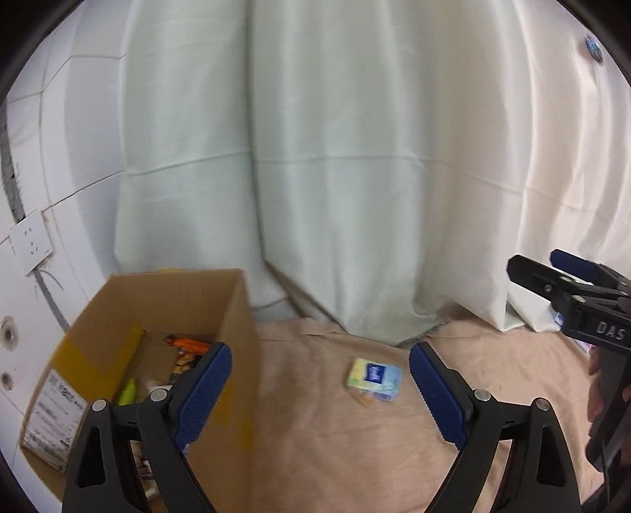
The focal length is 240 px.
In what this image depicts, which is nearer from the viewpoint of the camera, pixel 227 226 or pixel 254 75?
pixel 254 75

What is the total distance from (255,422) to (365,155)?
0.375 m

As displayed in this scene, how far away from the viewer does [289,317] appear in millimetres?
438

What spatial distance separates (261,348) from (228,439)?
21.5 cm

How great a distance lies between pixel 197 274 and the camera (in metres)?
0.293

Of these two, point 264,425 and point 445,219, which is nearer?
point 264,425

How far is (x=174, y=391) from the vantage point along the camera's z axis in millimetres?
68

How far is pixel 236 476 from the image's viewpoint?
0.580 feet

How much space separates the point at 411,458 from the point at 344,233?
312 millimetres

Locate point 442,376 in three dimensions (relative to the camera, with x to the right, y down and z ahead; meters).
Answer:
(0.046, 0.038, 0.077)

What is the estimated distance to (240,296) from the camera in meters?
0.273

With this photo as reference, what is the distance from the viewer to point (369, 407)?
0.299 meters

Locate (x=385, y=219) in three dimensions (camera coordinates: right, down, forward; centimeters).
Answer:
(9.2, -7.9, 32.6)

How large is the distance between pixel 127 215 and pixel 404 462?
0.481m

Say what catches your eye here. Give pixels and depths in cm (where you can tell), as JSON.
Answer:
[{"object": "wall socket", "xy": [30, 247]}, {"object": "yellow-green marker", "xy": [128, 391], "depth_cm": 26.2}, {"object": "open cardboard box", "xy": [237, 316], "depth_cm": 25.5}, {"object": "beige cloth", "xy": [316, 454], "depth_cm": 24.3}]

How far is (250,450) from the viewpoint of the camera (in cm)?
23.8

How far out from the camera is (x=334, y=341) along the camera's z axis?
1.291ft

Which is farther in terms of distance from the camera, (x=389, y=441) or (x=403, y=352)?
(x=403, y=352)
